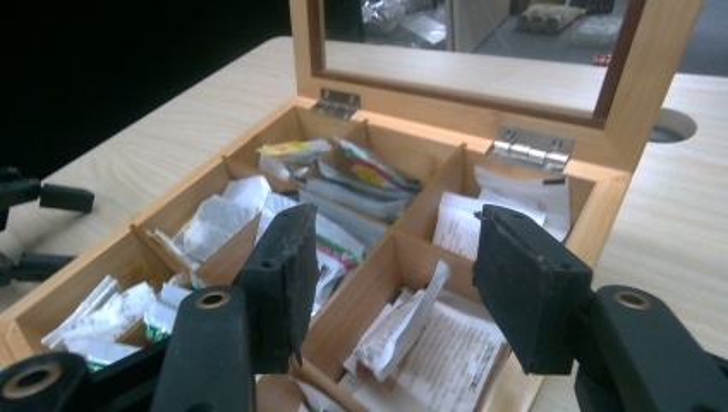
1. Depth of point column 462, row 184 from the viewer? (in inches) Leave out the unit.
8.4
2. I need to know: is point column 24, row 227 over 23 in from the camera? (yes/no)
No.
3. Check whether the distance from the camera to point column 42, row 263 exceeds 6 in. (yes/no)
Yes.
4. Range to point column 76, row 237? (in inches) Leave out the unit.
13.5
